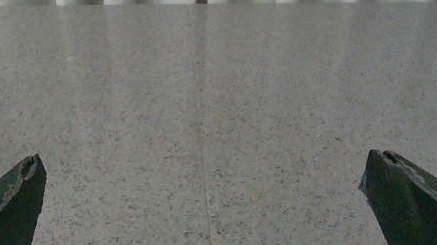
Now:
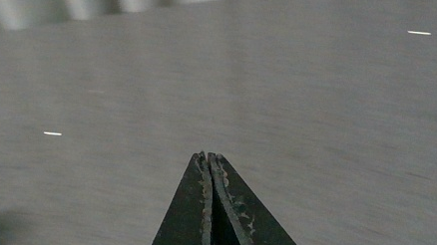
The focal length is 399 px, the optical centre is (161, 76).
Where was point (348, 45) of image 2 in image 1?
[297, 47]
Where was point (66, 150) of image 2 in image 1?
[34, 99]
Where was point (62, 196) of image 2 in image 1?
[26, 131]
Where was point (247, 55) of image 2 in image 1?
[209, 46]
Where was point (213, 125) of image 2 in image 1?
[171, 92]
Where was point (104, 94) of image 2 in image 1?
[75, 61]
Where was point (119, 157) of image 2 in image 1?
[83, 108]
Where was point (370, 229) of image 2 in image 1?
[295, 172]
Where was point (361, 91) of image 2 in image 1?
[303, 79]
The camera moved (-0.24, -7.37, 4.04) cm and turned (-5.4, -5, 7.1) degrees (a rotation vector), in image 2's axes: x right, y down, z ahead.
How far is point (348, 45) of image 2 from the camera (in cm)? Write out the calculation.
Match in image 1: (297, 47)
Lens distortion: small
Without the rotation = (297, 47) rotated by (5.4, 5, -7.1) degrees = (332, -13)
Parallax in y = -13 − 45 = -58 px
Pixels from centre = -13 − 76 = -89 px
Depth = (focal length × move down − pixels from centre × move ahead) / parallax = (399 × (-7.37) − (-89) × 4.04) / (-58) = (-2940.63 − (-359.56)) / (-58) = -2581.07 / (-58) = 44.5 cm
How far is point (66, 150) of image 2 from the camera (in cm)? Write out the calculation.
Match in image 1: (34, 99)
Lens distortion: small
Without the rotation = (34, 99) rotated by (5.4, 5, -7.1) degrees = (73, 74)
Parallax in y = 74 − 150 = -76 px
Pixels from centre = 74 − 76 = -2 px
Depth = (focal length × move down − pixels from centre × move ahead) / parallax = (399 × (-7.37) − (-2) × 4.04) / (-76) = (-2940.63 − (-8.08)) / (-76) = -2932.55 / (-76) = 38.6 cm
